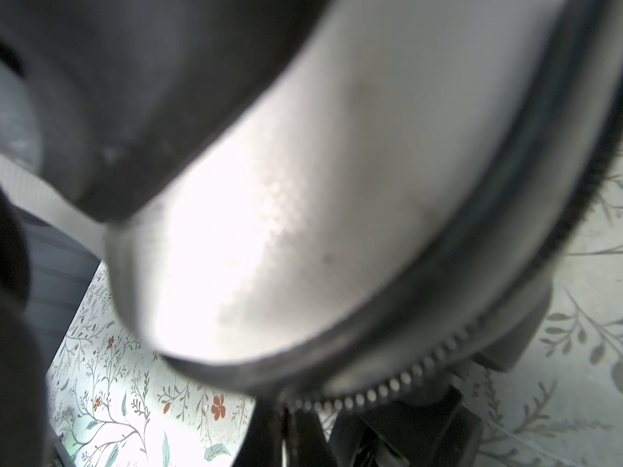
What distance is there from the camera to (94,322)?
0.444 metres

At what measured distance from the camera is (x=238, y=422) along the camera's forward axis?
202 millimetres

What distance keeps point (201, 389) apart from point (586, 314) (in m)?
0.269

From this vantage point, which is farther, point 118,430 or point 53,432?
point 53,432

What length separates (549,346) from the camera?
0.433ft

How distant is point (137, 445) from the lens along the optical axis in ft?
0.829

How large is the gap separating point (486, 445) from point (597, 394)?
0.155 feet

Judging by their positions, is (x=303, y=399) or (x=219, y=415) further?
(x=219, y=415)

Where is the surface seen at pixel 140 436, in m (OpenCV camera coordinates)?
(-0.175, 0.195, 0.256)

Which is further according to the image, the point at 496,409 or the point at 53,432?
the point at 53,432

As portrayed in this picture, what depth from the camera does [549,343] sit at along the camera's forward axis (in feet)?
0.434

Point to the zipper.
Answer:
(391, 381)

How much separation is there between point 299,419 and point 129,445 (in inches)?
12.29

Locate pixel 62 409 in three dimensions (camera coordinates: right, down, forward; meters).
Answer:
(-0.387, 0.257, 0.375)

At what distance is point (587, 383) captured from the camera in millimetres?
122

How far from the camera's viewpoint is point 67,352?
45.6cm

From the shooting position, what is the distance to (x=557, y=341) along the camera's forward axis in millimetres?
131
